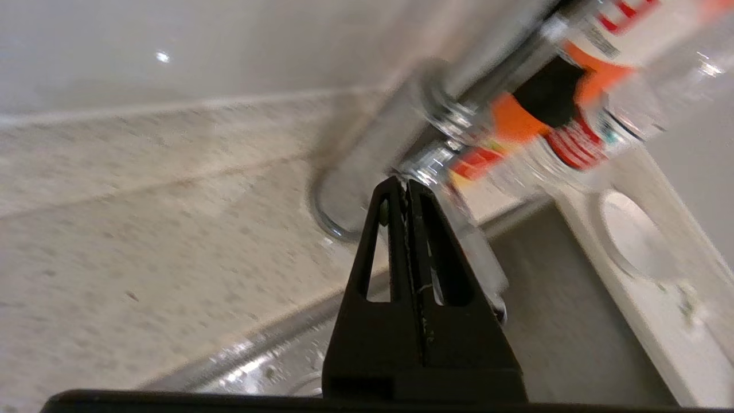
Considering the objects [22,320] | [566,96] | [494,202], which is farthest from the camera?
[494,202]

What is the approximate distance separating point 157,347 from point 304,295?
7.4cm

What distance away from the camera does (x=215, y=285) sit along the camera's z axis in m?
0.183

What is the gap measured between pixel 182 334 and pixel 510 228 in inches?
15.01

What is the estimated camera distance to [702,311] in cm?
40.9

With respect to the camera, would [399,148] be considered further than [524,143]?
No

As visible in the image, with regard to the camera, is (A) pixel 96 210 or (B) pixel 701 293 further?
(B) pixel 701 293

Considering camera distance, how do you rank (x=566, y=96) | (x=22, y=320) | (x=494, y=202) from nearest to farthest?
(x=22, y=320), (x=566, y=96), (x=494, y=202)

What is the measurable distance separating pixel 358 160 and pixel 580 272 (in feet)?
1.067

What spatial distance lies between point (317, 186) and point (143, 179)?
0.097 metres

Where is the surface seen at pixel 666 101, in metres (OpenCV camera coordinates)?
(0.196, -0.070, 0.240)

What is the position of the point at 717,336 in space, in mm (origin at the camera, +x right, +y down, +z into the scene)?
(389, 144, 406)

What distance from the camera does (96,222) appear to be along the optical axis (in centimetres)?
16.5

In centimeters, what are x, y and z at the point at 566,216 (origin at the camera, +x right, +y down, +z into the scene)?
(21.3, 0.9, 39.5)

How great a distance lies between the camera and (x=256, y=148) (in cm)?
21.4

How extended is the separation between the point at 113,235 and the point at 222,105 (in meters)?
0.089

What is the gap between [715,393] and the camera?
36.6cm

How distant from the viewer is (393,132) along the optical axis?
18.2 centimetres

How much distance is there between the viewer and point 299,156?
0.786 feet

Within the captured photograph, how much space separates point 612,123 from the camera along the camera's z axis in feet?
0.833

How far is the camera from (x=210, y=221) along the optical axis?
0.632 feet

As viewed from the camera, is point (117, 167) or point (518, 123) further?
point (518, 123)
